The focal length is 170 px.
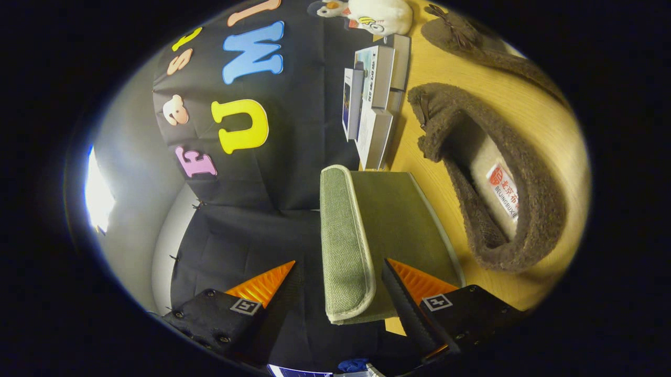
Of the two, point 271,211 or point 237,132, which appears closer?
point 237,132

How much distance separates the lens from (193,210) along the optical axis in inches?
42.80

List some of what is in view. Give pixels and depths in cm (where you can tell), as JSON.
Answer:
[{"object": "green fabric storage box", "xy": [403, 220], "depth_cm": 22.2}, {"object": "bright light", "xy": [97, 193]}, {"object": "brown fuzzy shoe", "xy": [487, 173], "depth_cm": 12.0}, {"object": "white plush toy", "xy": [380, 15]}, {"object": "wooden table", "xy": [545, 120]}]

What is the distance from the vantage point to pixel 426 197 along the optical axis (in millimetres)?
257

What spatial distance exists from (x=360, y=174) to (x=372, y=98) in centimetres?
17.5

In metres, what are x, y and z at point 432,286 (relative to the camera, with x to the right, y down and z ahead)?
(0.061, 0.069, 0.087)

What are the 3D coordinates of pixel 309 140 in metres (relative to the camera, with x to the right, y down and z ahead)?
(-0.147, -0.300, 0.769)

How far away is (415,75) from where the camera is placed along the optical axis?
21.0cm

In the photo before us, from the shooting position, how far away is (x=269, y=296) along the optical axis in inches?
3.24

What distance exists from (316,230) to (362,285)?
0.93m

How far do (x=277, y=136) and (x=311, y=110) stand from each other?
22.4 centimetres

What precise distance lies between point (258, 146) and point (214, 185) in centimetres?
58.3

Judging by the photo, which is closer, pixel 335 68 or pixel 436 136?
pixel 436 136

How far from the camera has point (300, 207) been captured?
3.848 ft

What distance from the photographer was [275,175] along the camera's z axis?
3.091ft

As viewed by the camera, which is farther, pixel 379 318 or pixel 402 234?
pixel 402 234

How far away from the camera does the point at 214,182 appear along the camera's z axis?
3.251 feet

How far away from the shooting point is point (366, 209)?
0.23 meters
